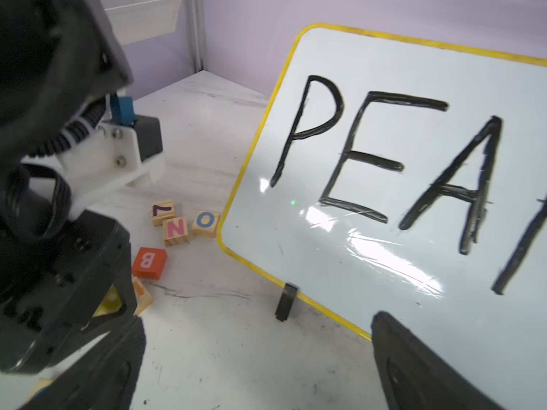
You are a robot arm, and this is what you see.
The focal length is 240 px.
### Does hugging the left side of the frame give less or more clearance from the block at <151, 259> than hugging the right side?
Less

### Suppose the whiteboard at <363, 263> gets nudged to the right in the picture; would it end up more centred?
No

